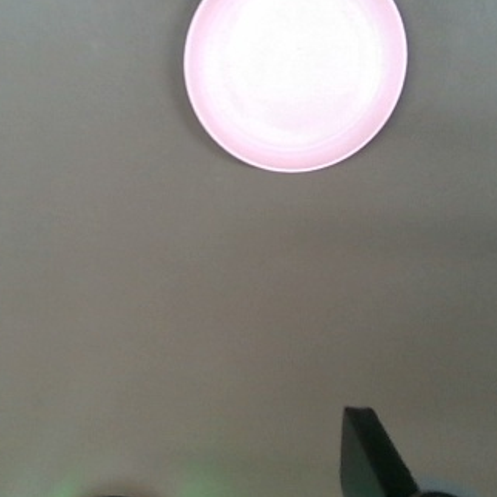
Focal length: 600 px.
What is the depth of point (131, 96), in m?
0.577
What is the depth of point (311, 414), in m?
0.669
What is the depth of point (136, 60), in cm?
56.8
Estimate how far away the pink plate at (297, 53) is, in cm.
52.6
